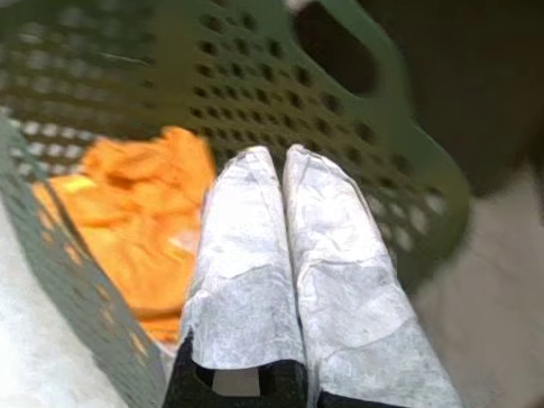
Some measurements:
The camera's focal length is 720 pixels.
point x=77, y=81 camera distance:
684 mm.
depth of point x=289, y=26:
622 mm.
point x=325, y=77 camera depth:
619 mm.
point x=363, y=142 z distance from camera:
623 mm.
point x=540, y=344 range from camera:
869 mm.
point x=507, y=226 camera depth:
951 mm.
distance camera to point x=208, y=42:
718 mm.
